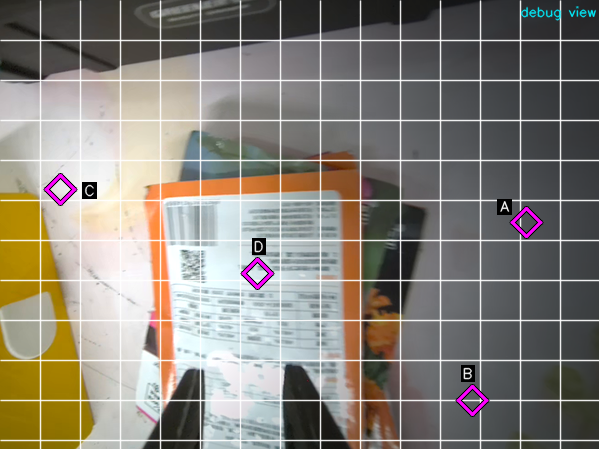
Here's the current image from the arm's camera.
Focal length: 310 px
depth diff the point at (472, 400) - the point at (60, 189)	-3 centimeters
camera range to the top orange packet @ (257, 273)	16 centimeters
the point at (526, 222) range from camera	17 centimeters
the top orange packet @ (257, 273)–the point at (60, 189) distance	18 centimeters
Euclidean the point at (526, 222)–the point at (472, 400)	9 centimeters
